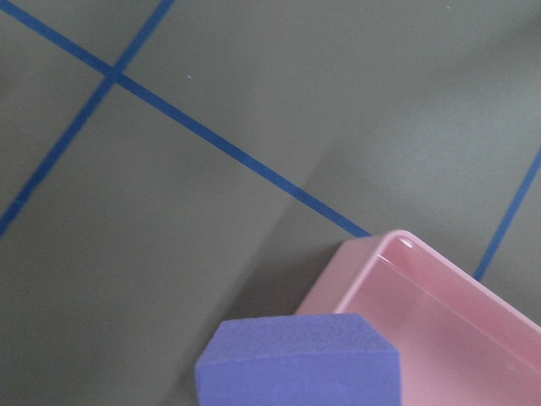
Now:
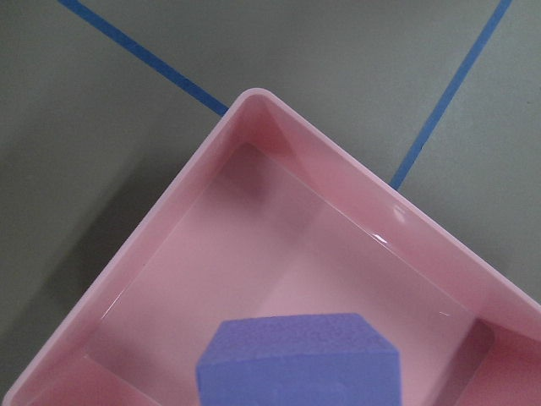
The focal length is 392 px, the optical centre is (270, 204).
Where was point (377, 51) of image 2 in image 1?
[464, 148]
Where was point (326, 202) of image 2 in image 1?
[426, 293]
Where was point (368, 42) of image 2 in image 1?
[456, 141]
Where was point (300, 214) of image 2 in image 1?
[404, 305]
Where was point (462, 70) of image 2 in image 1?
[540, 160]
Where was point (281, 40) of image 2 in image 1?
[379, 145]
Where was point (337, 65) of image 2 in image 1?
[430, 165]
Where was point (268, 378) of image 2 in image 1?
moved
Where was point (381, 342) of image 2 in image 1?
on the gripper
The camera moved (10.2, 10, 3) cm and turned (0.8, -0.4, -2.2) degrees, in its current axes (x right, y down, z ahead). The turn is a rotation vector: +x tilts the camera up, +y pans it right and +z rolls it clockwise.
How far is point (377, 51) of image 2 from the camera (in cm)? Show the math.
Same point in image 1: (464, 148)
Lens distortion: small
With the camera's turn undone = (464, 148) rotated by (-0.8, 0.4, 2.2) degrees = (469, 161)
Parallax in y = 161 - 51 = 110 px
Pixels from centre = 161 - 204 = -43 px
Depth = (focal length × move down - pixels from centre × move ahead) / parallax = (392 × 10 - (-43) × 3) / 110 = (3920 - (-129)) / 110 = 4049 / 110 = 36.8 cm
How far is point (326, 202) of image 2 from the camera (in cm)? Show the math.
Same point in image 1: (426, 293)
Lens distortion: small
With the camera's turn undone = (426, 293) rotated by (-0.8, 0.4, 2.2) degrees = (426, 305)
Parallax in y = 305 - 202 = 103 px
Pixels from centre = 305 - 204 = 101 px
Depth = (focal length × move down - pixels from centre × move ahead) / parallax = (392 × 10 - 101 × 3) / 103 = (3920 - 303) / 103 = 3617 / 103 = 35.1 cm
